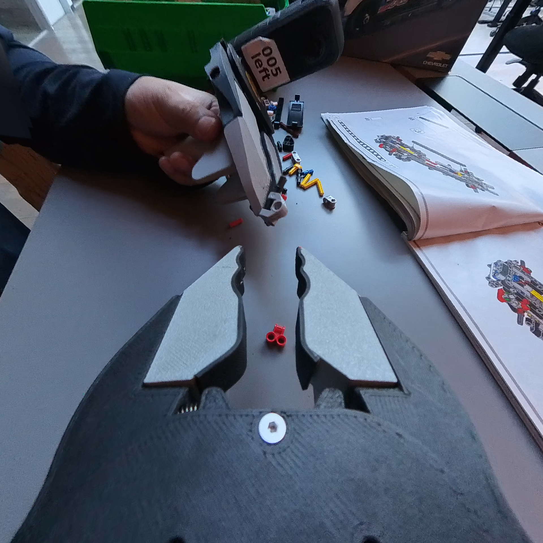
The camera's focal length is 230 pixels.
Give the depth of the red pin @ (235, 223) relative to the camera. 9.2in
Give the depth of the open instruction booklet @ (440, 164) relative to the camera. 10.9in
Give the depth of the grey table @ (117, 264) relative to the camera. 8.2in
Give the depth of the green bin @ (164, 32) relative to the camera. 13.2in
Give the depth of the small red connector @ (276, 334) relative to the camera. 6.7in
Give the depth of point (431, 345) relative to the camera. 6.9in
